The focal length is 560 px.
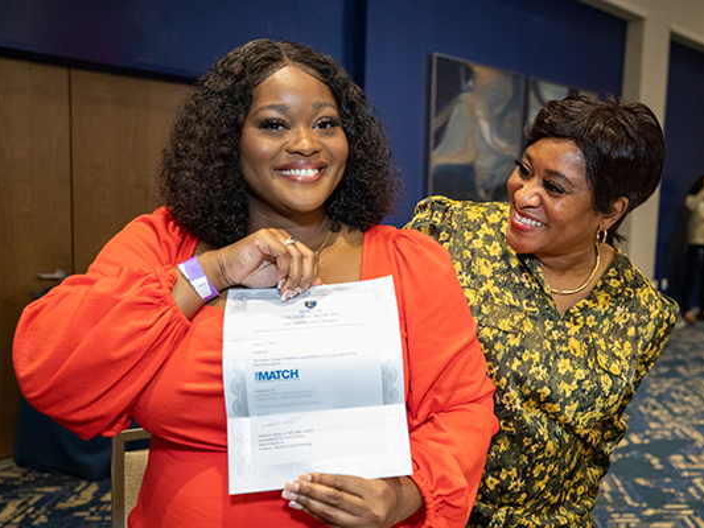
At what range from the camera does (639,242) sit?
6.11 m

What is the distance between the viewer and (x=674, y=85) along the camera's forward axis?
21.9ft

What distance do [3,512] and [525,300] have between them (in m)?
2.57

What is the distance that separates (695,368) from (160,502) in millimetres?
5205

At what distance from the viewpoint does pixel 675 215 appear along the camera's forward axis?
699cm

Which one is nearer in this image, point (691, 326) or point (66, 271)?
point (66, 271)

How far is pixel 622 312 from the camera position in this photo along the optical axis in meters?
1.45

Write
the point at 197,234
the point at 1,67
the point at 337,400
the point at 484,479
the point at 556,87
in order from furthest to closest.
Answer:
1. the point at 556,87
2. the point at 1,67
3. the point at 484,479
4. the point at 197,234
5. the point at 337,400

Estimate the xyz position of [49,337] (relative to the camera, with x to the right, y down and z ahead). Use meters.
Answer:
(-0.48, 0.12, 0.91)

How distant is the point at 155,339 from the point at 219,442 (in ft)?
0.71

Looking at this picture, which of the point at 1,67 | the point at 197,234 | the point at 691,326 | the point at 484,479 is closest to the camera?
the point at 197,234

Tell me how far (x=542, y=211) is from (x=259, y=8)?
2695mm

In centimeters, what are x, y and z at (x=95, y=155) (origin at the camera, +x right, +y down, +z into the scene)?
(-142, -60, 313)

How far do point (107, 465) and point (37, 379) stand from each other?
7.40 ft

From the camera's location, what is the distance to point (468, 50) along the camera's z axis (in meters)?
4.44

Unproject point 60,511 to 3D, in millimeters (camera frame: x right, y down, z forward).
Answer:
(-1338, 1137, 2603)

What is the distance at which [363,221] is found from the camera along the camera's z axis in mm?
1163

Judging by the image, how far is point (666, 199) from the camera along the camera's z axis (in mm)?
6784

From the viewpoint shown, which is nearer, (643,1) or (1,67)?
(1,67)

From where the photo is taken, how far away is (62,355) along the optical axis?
0.90 meters

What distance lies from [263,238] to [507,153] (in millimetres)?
4194

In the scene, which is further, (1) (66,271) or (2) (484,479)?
(1) (66,271)

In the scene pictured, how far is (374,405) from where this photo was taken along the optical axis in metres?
0.91
